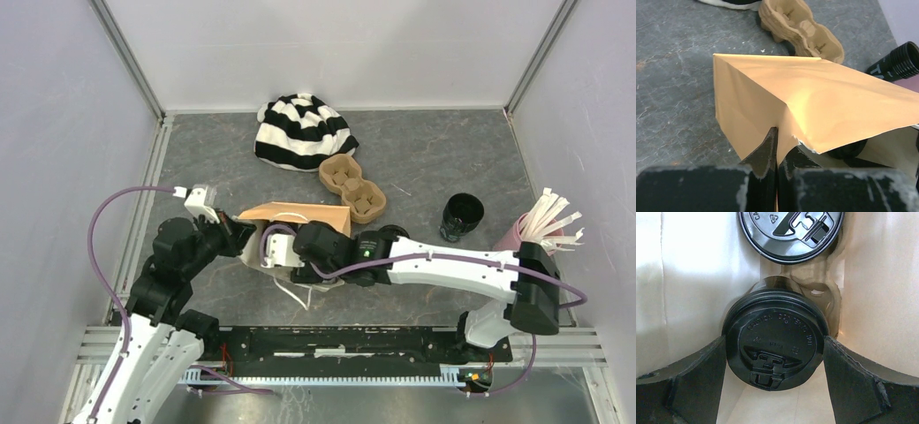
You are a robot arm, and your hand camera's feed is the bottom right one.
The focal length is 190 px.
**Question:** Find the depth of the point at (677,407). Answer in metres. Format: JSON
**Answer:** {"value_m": 0.072}

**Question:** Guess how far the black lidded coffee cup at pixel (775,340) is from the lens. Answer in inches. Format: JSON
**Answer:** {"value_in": 5.7}

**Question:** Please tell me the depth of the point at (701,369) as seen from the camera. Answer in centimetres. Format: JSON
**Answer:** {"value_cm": 9.4}

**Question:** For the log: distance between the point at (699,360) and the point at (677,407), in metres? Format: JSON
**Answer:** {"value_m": 0.027}

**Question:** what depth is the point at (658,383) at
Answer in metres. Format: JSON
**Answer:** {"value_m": 0.061}

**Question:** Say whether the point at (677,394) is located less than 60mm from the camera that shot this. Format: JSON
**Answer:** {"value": false}

